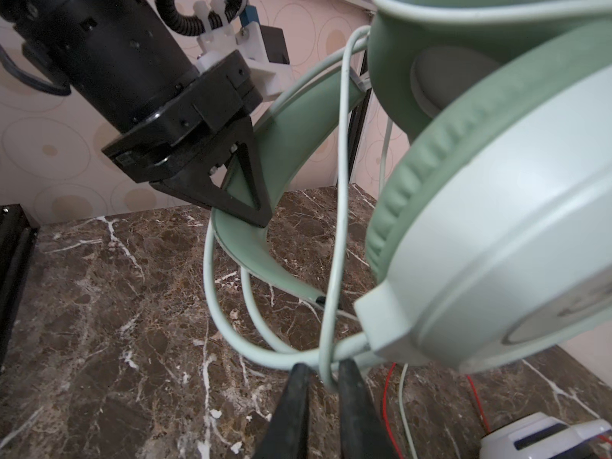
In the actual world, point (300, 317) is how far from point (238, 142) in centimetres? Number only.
28.5
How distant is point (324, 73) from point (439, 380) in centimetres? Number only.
38.0
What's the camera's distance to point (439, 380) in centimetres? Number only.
34.3
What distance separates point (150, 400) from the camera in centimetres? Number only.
28.9
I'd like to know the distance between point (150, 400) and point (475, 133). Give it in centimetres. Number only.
36.4
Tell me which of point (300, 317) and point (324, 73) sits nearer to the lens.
point (324, 73)
